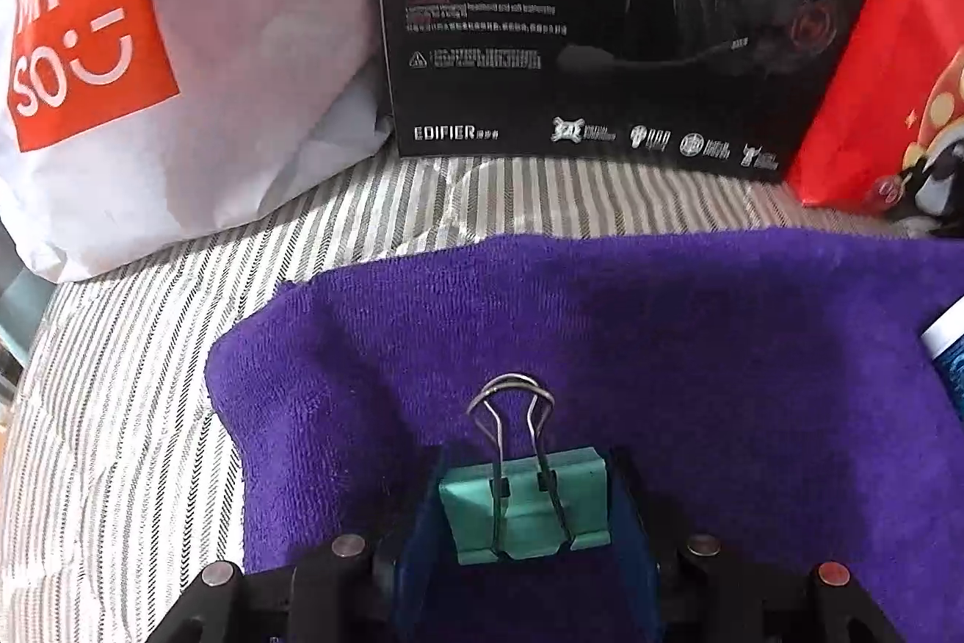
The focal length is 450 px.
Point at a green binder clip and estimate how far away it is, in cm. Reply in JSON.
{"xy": [541, 505], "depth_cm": 10.5}
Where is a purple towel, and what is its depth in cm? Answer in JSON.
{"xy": [766, 379], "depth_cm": 14.6}
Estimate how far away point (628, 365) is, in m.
0.142
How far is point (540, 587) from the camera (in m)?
0.110
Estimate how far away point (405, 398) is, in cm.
12.4
